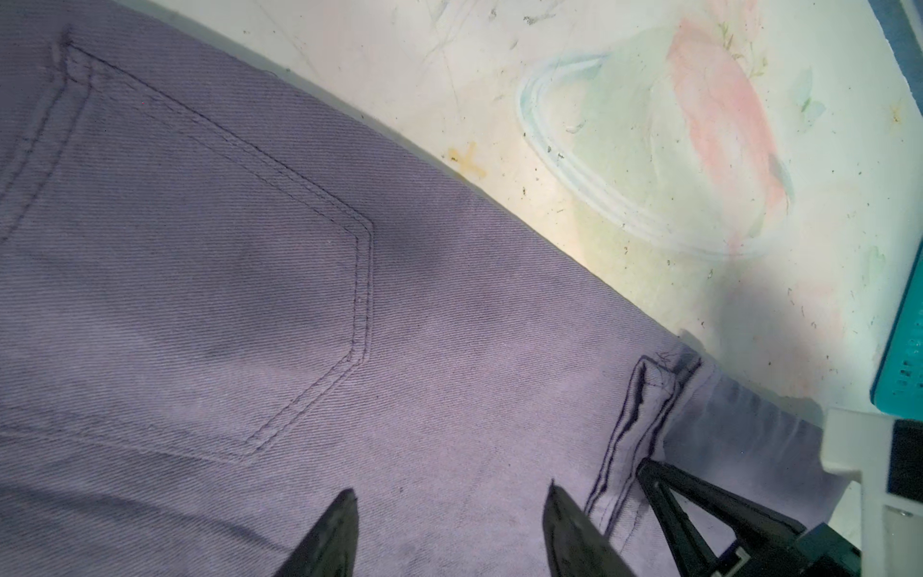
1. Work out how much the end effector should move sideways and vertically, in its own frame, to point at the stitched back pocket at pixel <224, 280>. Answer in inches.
left: 3.9 inches, then up: 1.3 inches
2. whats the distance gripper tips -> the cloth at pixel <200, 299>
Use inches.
about 5.2 inches
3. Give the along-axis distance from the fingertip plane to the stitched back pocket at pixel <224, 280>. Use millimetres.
about 74 millimetres
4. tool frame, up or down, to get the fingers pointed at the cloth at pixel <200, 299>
up
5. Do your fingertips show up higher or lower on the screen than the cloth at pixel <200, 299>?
lower
